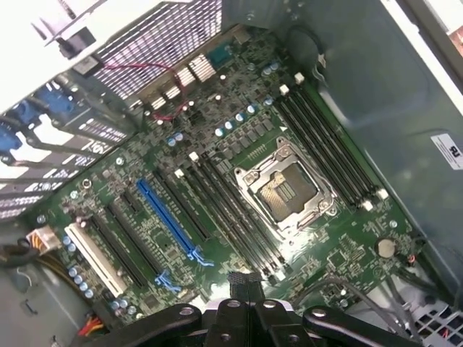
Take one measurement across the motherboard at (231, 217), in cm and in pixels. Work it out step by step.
Physical span ≈ 31.0 cm
Endpoints: (113, 316), (341, 127)
Span in the image = sqrt((341 - 113)^2 + (316 - 127)^2) = 296 px
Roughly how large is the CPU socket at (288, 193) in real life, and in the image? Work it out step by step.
Physical span ≈ 8.2 cm
Endpoints: (263, 160), (310, 222)
Span in the image = sqrt((310 - 263)^2 + (222 - 160)^2) = 78 px
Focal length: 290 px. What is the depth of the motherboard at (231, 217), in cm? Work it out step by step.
Distance from the camera = focal length * physical span / span in the image = 290 * 31.0 / 296 = 30.4 cm
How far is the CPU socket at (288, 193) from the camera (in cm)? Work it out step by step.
Distance from the camera = focal length * physical span / span in the image = 290 * 8.2 / 78 = 30.5 cm
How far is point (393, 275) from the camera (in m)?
0.324
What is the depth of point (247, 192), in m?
0.301
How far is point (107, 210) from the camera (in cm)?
28.9
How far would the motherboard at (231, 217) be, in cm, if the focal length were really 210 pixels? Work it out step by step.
Distance from the camera = focal length * physical span / span in the image = 210 * 31.0 / 296 = 22.0 cm
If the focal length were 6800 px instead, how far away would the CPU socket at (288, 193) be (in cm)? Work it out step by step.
Distance from the camera = focal length * physical span / span in the image = 6800 * 8.2 / 78 = 714.9 cm
